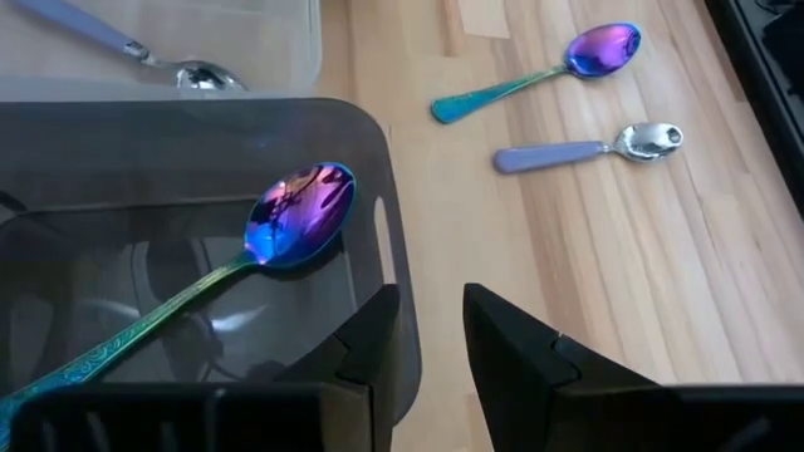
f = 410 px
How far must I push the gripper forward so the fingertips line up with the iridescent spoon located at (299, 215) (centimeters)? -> 9.3 centimeters
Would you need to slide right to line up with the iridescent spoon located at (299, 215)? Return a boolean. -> false
